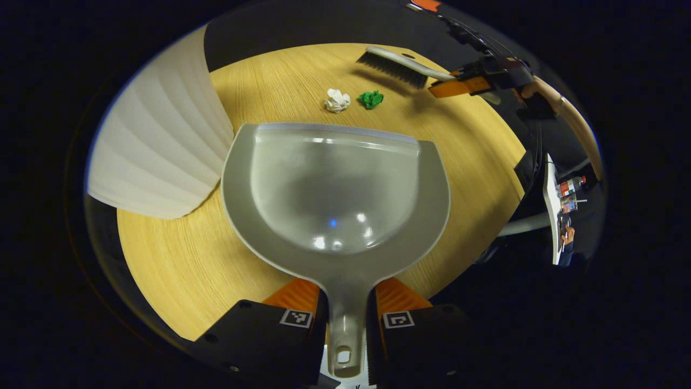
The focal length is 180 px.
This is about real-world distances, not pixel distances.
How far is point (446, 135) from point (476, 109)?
0.816 feet

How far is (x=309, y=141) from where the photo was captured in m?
0.16

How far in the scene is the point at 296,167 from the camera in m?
0.16

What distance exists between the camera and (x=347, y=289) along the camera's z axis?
99mm

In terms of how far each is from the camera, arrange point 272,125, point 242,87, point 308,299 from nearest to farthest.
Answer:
point 308,299
point 272,125
point 242,87

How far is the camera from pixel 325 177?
0.522 ft

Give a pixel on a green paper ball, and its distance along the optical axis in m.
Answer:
(371,99), 0.225 m

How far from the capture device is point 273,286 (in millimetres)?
148

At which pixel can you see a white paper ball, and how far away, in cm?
(337, 100), 20.8 cm

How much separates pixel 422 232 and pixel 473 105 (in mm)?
461

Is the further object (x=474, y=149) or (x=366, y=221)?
(x=474, y=149)

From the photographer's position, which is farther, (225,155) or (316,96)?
(316,96)

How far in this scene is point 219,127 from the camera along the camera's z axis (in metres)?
0.14

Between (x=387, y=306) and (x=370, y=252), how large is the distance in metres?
0.07

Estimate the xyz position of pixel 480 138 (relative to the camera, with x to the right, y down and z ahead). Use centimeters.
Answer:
(28.8, -14.0, 26.1)

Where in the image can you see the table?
[178,265]

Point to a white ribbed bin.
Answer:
(156,140)

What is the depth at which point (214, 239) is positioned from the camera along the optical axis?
154 mm

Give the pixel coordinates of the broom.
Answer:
[402, 64]

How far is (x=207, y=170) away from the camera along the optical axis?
137mm

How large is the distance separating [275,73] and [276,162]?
27.6 centimetres

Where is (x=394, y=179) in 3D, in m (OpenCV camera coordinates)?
(0.049, -0.019, 0.166)

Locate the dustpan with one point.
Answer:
(334, 189)
